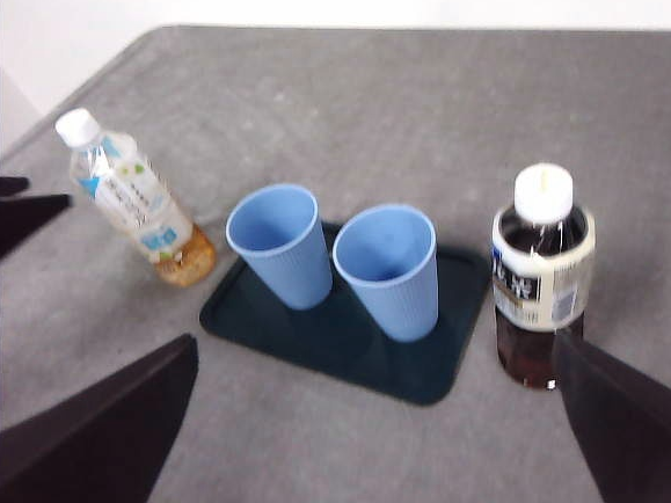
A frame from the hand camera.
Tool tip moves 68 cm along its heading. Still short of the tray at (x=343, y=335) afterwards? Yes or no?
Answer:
no
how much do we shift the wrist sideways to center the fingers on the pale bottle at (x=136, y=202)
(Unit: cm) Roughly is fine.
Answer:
left by 22 cm
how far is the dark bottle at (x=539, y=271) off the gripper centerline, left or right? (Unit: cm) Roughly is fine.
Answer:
right by 9 cm
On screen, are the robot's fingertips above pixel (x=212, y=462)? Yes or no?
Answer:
yes
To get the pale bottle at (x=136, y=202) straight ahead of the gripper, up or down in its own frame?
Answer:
down
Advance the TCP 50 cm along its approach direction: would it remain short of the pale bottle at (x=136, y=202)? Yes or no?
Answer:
no
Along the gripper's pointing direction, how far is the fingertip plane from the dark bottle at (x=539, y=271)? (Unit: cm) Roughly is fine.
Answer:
around 17 cm
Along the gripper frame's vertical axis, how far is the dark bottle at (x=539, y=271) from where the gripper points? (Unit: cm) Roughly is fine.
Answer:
down by 6 cm
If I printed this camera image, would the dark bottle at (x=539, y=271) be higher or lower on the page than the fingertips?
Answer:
higher
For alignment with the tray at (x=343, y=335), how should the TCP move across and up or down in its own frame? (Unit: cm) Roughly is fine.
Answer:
left by 3 cm, down by 20 cm
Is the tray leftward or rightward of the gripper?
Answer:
left
